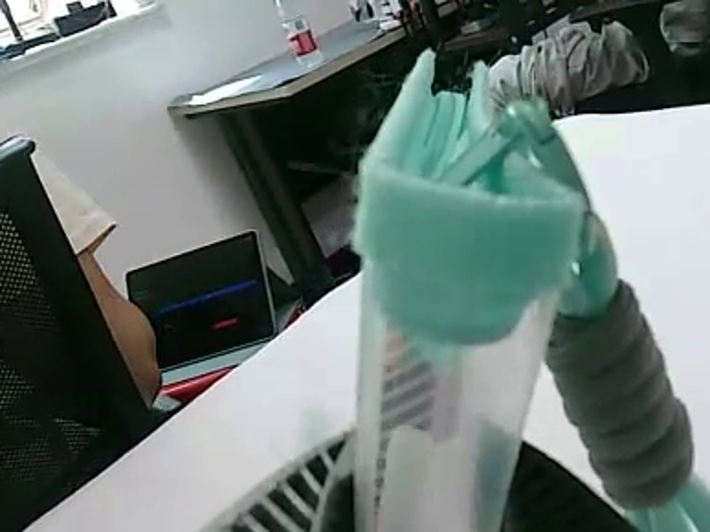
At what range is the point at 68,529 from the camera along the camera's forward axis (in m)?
0.450

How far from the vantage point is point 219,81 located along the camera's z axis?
2.590 m

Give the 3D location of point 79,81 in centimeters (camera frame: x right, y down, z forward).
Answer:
(-74.5, -50.3, 238.1)

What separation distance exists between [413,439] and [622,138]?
566mm

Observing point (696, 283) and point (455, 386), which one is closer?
point (455, 386)

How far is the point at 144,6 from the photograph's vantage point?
2479 mm

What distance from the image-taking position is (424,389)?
96mm

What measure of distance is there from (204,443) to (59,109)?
2076 millimetres

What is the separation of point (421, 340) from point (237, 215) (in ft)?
8.326

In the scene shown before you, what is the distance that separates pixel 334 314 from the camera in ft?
1.800

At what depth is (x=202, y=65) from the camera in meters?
2.560

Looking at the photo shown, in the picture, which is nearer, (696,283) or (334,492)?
(334,492)

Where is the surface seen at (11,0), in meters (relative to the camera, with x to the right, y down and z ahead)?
(-0.938, -0.730, 2.429)

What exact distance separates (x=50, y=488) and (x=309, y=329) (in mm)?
320

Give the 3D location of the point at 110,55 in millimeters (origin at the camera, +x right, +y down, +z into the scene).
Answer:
(-675, -586, 2427)

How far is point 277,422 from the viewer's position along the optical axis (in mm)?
453

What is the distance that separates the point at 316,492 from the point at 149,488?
0.371 metres

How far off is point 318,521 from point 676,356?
29.3 cm

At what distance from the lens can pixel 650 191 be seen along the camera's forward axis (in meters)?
0.514

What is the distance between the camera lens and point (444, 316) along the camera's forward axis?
92 millimetres
